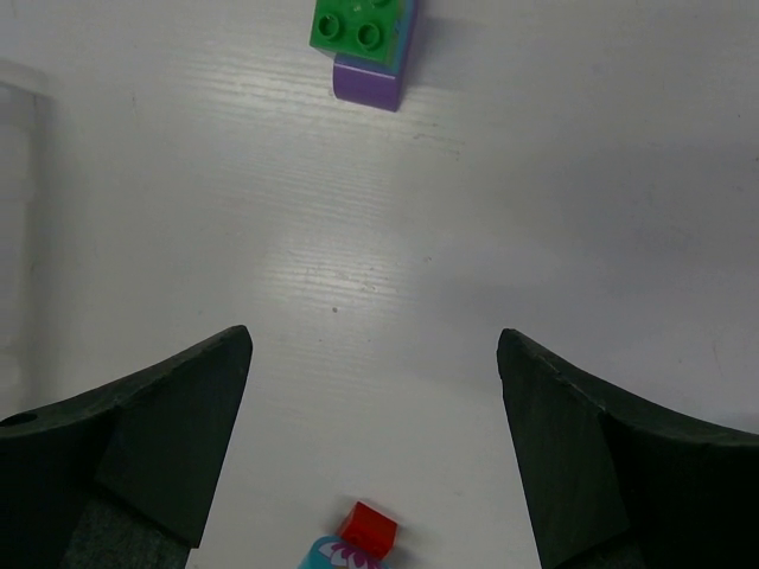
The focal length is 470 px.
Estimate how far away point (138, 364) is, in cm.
31.1
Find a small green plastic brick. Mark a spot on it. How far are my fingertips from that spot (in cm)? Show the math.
Where the fingertips would meet: pixel (371, 340), depth: about 14.9 cm
Small green plastic brick: pixel (357, 29), depth: about 17.5 cm
Ahead = object depth - fingertip depth = 17.5 - 14.9 = 2.6 cm
Right of the fingertips: about -0.6 cm
Down from the fingertips: about -11.4 cm
Total distance = sqrt(ahead^2 + right^2 + down^2) = sqrt(2.6^2 + (-0.6)^2 + (-11.4)^2) = 11.7 cm
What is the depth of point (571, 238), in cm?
24.3
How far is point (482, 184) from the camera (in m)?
0.242
